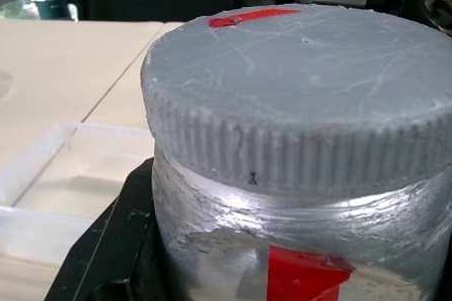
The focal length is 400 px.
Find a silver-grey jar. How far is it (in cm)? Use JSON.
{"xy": [303, 290], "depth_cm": 5.8}
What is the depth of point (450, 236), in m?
0.067
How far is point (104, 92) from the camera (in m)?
0.442
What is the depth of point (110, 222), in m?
0.067
